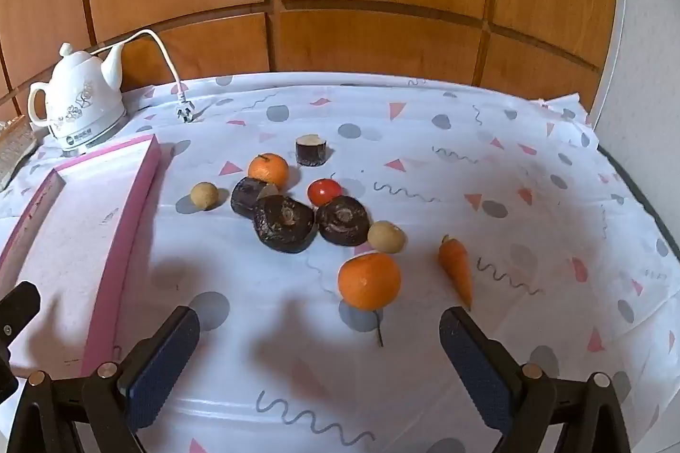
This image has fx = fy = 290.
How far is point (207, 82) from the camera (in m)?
0.453
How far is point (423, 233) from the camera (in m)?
0.243
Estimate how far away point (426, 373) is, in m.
0.154
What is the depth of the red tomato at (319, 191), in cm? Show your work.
True size ≈ 2.9 cm
Edges: (308, 198), (337, 182)
Apparent size = sqrt((337 - 308)^2 + (198 - 182)^2) = 33 px
Depth = focal length * true size / apparent size = 290 * 2.9 / 33 = 25.5 cm
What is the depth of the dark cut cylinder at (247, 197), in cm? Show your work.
True size ≈ 3.6 cm
Edges: (234, 211), (264, 181)
Apparent size = sqrt((264 - 234)^2 + (211 - 181)^2) = 42 px
Depth = focal length * true size / apparent size = 290 * 3.6 / 42 = 24.9 cm
